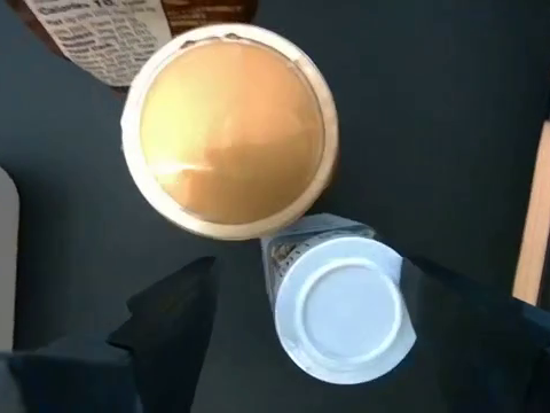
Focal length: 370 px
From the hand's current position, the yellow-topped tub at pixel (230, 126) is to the left.
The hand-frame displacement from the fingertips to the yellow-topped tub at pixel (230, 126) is 21 mm left, 42 mm up and 7 mm forward.
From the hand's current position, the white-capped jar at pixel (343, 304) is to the right.
